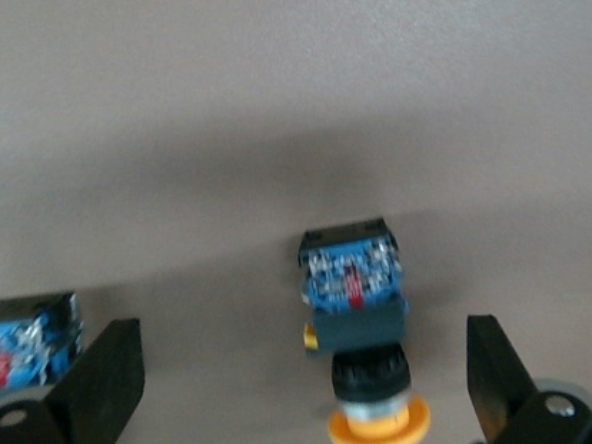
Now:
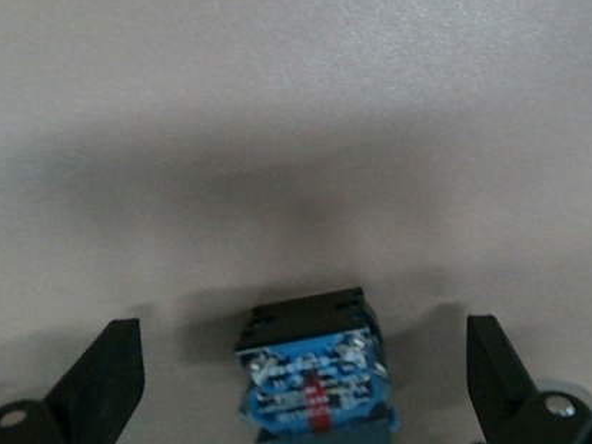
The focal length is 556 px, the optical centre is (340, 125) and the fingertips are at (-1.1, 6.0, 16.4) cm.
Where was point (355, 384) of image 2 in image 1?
[380, 276]
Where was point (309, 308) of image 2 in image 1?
[346, 230]
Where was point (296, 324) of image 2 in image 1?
[338, 238]
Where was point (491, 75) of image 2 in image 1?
[478, 65]
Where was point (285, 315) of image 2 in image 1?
[329, 234]
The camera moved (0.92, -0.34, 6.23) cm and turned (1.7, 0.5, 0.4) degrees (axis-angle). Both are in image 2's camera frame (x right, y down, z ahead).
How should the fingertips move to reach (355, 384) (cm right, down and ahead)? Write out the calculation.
Match in image 1: (380, 276)
Lens distortion: small
With the camera's turn undone = (380, 276) rotated by (-1.7, -0.5, -0.4) degrees = (377, 293)
Parallax in y = 293 - 384 = -91 px
Pixels from centre = 293 - 125 = 168 px
Depth = (focal length · move down - pixels from centre · move ahead) / parallax = (556 · (-0.34) - 168 · 6.23) / (-91) = (-189.04 - 1046.64) / (-91) = -1235.68 / (-91) = 13.6 cm
Right of the camera = (x - centre x) · depth / focal length = (355 - 340) · 13.6 / 556 = 0.4 cm
Down from the camera = (y - centre y) · depth / focal length = (384 - 125) · 13.6 / 556 = 6.3 cm
Offset = (right, down, depth) - fingertips = (0.4, 6.3, 13.6) - (-1.1, 6.0, 16.4) = (1.5, 0.3, -2.8) cm
Between the fingers? maybe
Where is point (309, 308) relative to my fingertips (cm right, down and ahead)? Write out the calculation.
Match in image 1: (346, 230)
Lens distortion: small
With the camera's turn undone = (346, 230) rotated by (-1.7, -0.5, -0.4) degrees = (342, 247)
Parallax in y = 247 - 308 = -61 px
Pixels from centre = 247 - 125 = 122 px
Depth = (focal length · move down - pixels from centre · move ahead) / parallax = (556 · (-0.34) - 122 · 6.23) / (-61) = (-189.04 - 760.06) / (-61) = -949.1 / (-61) = 15.6 cm
Right of the camera = (x - centre x) · depth / focal length = (309 - 340) · 15.6 / 556 = -0.9 cm
Down from the camera = (y - centre y) · depth / focal length = (308 - 125) · 15.6 / 556 = 5.1 cm
Offset = (right, down, depth) - fingertips = (-0.9, 5.1, 15.6) - (-1.1, 6.0, 16.4) = (0.2, -0.9, -0.8) cm
Between the fingers? yes
